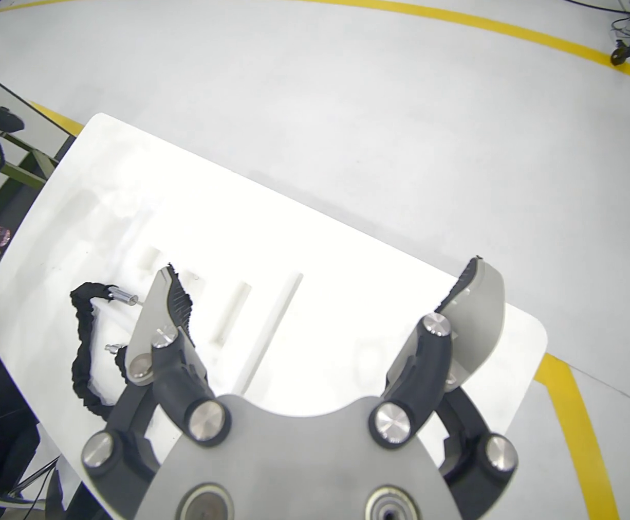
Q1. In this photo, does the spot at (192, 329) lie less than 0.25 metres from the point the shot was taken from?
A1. No

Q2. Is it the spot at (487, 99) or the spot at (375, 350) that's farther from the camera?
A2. spot at (487, 99)

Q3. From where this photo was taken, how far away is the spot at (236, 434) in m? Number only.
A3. 0.054

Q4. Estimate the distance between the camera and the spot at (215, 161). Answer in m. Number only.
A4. 1.162

